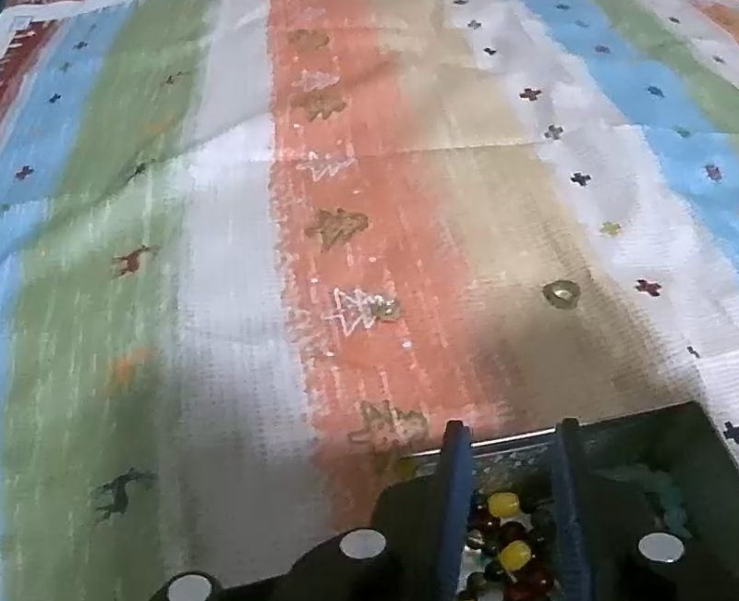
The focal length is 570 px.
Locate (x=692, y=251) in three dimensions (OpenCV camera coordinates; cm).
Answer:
(23.3, -3.7, 36.5)

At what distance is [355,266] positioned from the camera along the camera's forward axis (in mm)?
355

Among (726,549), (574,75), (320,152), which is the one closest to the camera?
(726,549)

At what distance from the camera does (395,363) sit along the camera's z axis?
0.31 metres

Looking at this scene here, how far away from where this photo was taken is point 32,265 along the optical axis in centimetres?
35.4

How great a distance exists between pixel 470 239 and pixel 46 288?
0.29 m

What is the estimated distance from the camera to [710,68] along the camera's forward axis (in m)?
0.57

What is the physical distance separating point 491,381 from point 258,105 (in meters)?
0.32

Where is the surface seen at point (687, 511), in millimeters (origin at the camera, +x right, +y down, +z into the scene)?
(146, 103, 225)

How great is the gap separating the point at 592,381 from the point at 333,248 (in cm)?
18.0

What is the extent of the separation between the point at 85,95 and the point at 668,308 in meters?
0.55

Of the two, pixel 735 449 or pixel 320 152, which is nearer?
pixel 735 449

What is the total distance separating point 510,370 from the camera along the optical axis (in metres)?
0.31

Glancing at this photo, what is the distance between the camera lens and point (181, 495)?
10.03 inches

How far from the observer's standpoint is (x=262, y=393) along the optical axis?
0.29 metres

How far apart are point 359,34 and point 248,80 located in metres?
0.14

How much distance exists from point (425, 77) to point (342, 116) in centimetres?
10.3

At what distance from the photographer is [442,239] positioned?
37.0 centimetres

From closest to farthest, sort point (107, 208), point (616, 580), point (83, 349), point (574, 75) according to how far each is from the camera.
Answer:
point (616, 580), point (83, 349), point (107, 208), point (574, 75)

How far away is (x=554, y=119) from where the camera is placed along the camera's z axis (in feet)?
1.50

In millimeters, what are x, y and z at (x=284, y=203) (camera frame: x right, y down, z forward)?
(-61, -66, 392)

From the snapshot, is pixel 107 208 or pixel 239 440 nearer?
pixel 239 440

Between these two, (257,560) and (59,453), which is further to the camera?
(59,453)
